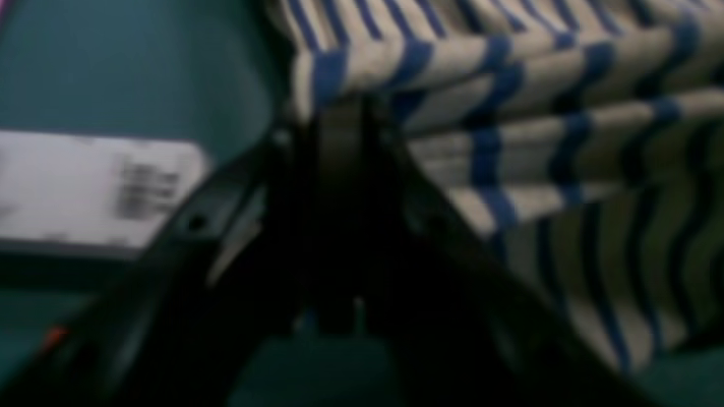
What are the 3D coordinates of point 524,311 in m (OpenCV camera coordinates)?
(0.019, 0.013, 0.069)

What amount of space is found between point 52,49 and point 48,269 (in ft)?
0.35

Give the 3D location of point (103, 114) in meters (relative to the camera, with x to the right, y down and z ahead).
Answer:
(-0.113, -0.039, 0.234)

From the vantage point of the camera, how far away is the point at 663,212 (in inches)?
8.20

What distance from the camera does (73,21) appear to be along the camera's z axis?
251 mm

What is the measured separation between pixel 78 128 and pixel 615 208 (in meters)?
0.22

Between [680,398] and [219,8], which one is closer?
[680,398]

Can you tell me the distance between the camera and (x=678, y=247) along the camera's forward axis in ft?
0.68

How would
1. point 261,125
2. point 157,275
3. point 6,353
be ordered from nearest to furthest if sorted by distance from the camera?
1. point 157,275
2. point 6,353
3. point 261,125

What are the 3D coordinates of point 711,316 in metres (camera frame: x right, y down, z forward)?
(0.124, 0.040, 0.205)

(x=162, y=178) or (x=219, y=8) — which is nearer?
(x=162, y=178)

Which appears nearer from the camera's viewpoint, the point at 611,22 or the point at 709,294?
the point at 709,294

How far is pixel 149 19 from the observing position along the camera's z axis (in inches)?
10.06

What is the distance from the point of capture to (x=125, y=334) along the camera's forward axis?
6.2 cm

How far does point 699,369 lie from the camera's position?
0.21 meters

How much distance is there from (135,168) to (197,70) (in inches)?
2.48

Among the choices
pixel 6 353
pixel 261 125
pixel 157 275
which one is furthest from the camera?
pixel 261 125

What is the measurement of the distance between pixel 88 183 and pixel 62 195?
0.01 meters

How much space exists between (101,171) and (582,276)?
0.18 m

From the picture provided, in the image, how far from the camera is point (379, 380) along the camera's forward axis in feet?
0.67

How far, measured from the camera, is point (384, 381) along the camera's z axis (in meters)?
0.20

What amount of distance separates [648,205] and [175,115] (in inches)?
7.58

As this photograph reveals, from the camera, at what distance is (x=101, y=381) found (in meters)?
0.06
